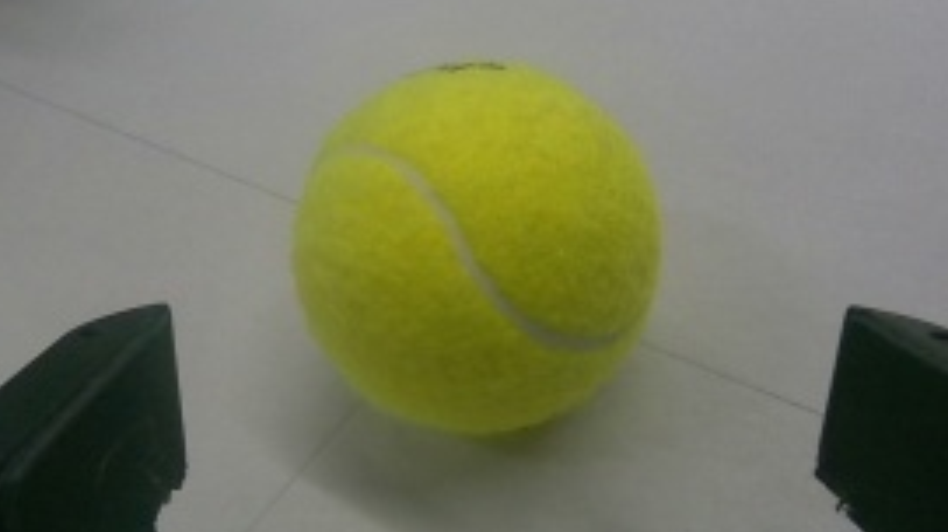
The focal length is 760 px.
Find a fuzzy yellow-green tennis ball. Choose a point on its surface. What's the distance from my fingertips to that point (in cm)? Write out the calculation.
Where the fingertips would meet: pixel (489, 348), depth ≈ 11.2 cm
Fuzzy yellow-green tennis ball: pixel (477, 229), depth ≈ 11.1 cm
Forward = object depth − fingertip depth = 11.1 − 11.2 = -0.1 cm
Right of the fingertips ≈ -0.2 cm
Down from the fingertips ≈ -1.7 cm
Total distance = √(forward² + right² + down²) = √((-0.1)² + (-0.2)² + (-1.7)²) = 1.7 cm
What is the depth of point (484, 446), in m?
0.154
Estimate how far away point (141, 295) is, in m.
0.202
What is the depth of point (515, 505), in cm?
14.4
